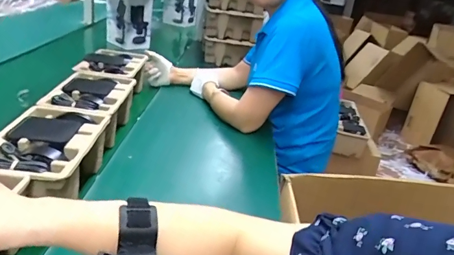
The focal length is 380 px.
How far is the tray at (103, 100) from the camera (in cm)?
87.3
